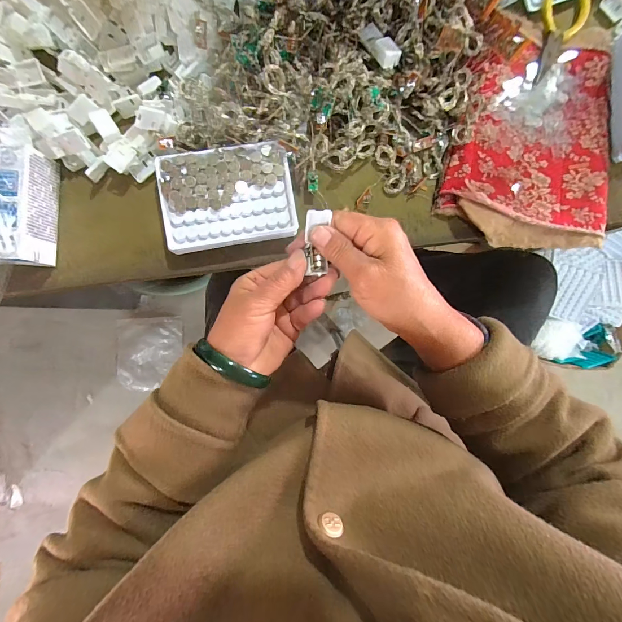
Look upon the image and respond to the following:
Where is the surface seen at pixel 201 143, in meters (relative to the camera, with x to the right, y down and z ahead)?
(-0.113, -0.173, 0.325)

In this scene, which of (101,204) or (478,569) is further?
(101,204)

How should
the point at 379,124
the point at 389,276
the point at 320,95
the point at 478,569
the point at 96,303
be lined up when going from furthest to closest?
the point at 96,303, the point at 379,124, the point at 320,95, the point at 389,276, the point at 478,569

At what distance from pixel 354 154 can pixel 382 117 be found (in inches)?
1.98

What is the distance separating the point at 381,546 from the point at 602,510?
6.00 inches

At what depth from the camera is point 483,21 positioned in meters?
0.29

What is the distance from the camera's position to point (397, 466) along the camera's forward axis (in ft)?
0.76

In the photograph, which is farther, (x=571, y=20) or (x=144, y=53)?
(x=571, y=20)

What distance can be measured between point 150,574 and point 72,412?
1.06 metres

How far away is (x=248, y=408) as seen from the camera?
0.27 m

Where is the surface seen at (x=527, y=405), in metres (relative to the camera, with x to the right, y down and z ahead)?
(0.162, 0.071, 0.236)

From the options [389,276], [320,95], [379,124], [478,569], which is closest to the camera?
[478,569]

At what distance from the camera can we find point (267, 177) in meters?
0.31

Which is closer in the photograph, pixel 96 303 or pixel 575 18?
pixel 575 18

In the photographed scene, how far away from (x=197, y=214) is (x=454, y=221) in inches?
10.60

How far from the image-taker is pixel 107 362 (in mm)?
993

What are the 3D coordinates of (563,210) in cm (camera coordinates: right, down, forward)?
(26.3, -10.4, 32.8)

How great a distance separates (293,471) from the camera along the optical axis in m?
0.22

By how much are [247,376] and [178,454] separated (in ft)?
0.25

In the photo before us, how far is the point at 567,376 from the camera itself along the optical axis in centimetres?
107.7

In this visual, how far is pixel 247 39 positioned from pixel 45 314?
3.393 ft

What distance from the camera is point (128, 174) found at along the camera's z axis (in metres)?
0.33

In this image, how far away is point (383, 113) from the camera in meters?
0.32
